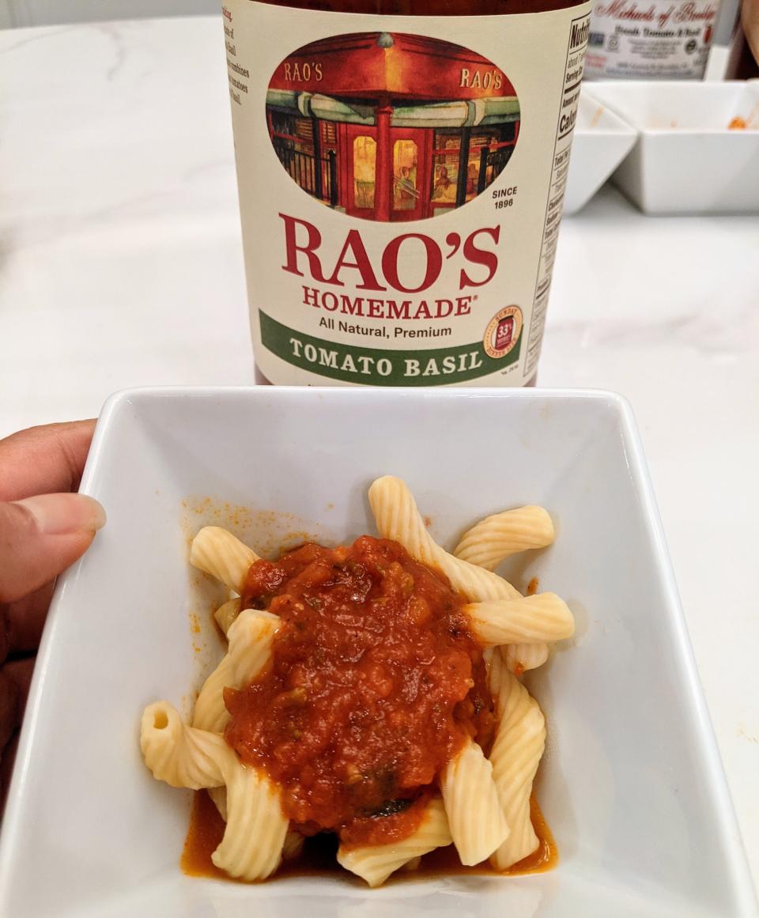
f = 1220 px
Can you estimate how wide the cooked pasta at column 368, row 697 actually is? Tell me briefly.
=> That'd be about 9.6 cm.
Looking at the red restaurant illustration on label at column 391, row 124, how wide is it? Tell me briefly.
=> It's about 6.4 cm across.
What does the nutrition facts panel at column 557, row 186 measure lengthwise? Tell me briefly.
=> It comes to about 10.1 cm.
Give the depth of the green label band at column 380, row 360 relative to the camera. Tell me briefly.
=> It's about 34.7 cm away.
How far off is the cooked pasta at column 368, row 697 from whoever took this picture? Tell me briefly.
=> The cooked pasta at column 368, row 697 sits about 28.9 cm away.
